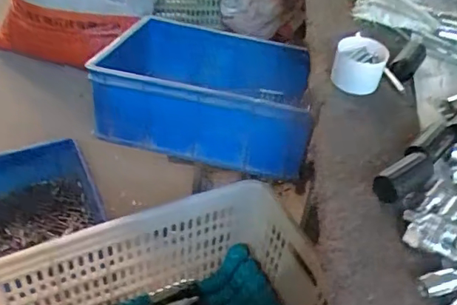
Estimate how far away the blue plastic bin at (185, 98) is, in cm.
96.4
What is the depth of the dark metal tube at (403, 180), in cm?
54.2
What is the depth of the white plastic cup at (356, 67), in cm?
69.1
